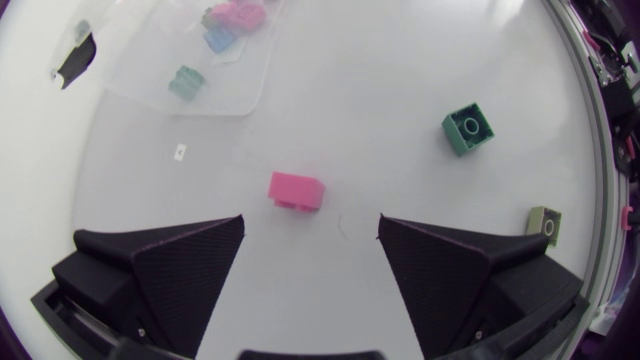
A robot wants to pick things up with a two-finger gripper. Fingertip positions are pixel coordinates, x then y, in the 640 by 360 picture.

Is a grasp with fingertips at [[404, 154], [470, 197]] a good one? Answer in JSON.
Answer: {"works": false, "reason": "misses"}

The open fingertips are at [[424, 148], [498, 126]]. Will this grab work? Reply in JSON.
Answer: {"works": true}

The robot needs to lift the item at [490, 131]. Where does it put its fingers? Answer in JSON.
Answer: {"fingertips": [[434, 109], [492, 154]]}

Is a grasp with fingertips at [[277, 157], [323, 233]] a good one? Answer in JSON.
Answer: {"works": true}

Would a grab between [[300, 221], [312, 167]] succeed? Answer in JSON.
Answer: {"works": true}

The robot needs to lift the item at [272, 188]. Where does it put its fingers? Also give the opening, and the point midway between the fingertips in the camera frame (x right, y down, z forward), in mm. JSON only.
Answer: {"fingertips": [[293, 221], [304, 166]], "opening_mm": 44, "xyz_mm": [-9, 24, 174]}

